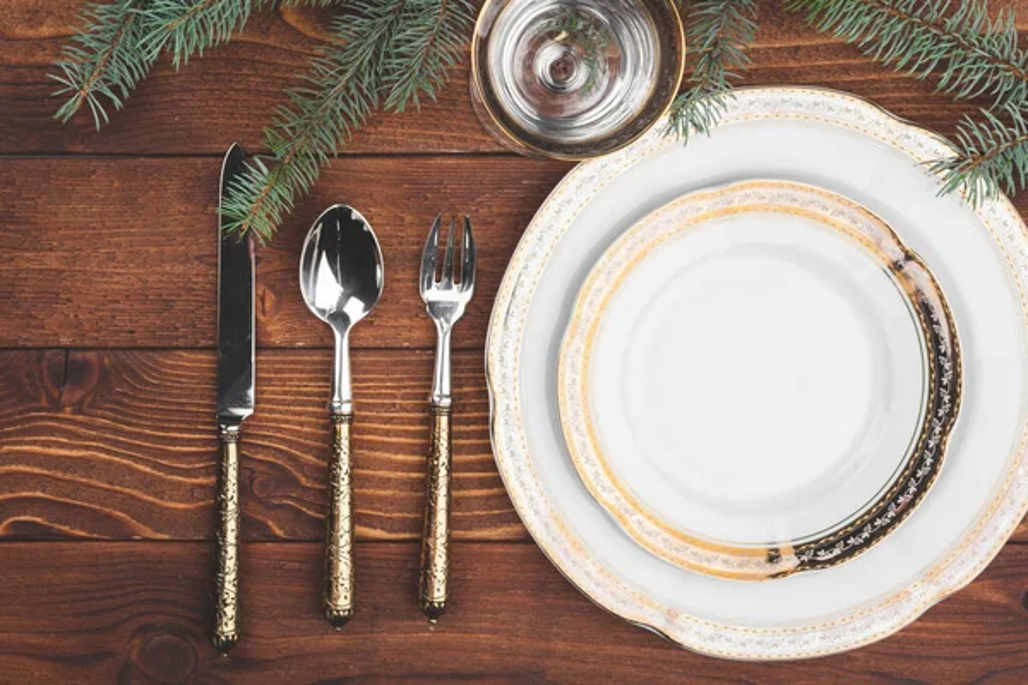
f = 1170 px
> Camera-to-knife range? [mm] Leave out the unit.
555
> The fork vs the ornate gold knife handle at <228, 540>: which is larger in real life?
fork
> How wide should I open the fingers to get around the ornate gold knife handle at <228, 540>? [mm] Leave out the unit.
10
> Measure the width of the knife from the image. [mm] Leave out the unit.
15
> Judging true size rather than image size, which is larger, the knife or the spoon?
knife
> depth from camera for the fork
[mm] Leave out the unit.
554
